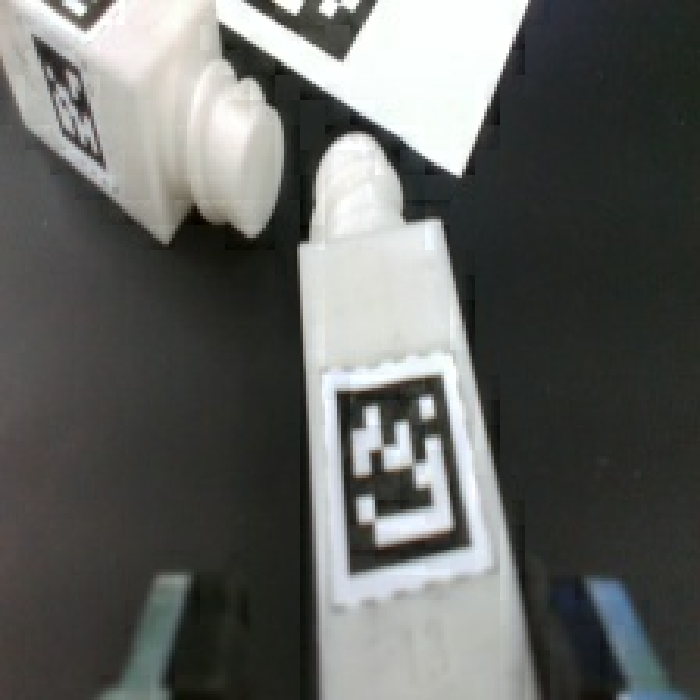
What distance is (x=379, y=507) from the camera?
3.14 inches

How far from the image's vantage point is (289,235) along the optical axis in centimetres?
14.4

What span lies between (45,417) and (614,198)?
16.1cm

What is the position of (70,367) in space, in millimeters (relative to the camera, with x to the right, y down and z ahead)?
(-72, 3, 126)

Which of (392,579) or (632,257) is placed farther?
(632,257)

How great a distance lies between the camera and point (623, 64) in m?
0.176

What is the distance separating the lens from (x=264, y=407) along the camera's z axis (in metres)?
0.123

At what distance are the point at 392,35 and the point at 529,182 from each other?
0.197 feet

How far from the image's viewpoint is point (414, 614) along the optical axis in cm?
7.3

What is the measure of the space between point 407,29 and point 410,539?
133 mm

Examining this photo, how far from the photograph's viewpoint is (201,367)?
0.416 ft

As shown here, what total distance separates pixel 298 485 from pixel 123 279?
0.204ft

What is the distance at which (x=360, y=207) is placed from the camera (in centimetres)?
11.1

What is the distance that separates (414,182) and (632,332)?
6.5 centimetres

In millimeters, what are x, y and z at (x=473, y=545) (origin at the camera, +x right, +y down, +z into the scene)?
(18, 18, 77)

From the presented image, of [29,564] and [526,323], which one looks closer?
[29,564]

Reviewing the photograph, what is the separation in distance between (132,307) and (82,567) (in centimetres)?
4.2

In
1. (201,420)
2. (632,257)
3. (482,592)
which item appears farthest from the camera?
(632,257)

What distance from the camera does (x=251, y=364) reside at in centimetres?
12.7

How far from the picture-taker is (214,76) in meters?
0.126

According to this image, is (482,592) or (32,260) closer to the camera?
(482,592)

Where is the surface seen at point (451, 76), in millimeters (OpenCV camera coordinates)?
(34, -52, 172)

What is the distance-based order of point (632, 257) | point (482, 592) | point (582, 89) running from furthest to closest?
point (582, 89) > point (632, 257) > point (482, 592)
